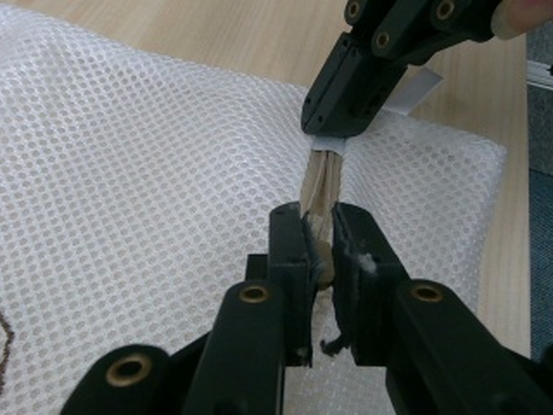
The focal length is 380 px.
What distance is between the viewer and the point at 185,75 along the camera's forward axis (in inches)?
6.74

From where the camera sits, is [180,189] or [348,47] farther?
[180,189]

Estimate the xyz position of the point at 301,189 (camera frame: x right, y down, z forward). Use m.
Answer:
(0.010, -0.007, 0.147)

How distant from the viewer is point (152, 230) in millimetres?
143

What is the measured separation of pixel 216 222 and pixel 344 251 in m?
0.072

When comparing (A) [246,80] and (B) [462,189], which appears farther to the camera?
(A) [246,80]

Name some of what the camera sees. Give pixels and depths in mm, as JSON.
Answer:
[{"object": "beige zipper", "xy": [318, 184], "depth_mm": 148}]

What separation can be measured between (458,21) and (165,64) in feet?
0.411

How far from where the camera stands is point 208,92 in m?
0.168

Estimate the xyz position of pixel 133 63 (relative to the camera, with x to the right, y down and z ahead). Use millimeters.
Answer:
(-65, -66, 172)

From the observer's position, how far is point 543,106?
1055 millimetres

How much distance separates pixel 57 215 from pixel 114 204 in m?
0.021

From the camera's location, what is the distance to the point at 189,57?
0.605 feet

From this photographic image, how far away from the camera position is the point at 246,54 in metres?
0.188

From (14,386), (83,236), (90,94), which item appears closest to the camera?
(14,386)

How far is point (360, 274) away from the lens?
7.4cm

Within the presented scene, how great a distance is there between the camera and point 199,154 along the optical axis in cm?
15.6

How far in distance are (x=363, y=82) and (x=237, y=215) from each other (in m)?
0.067
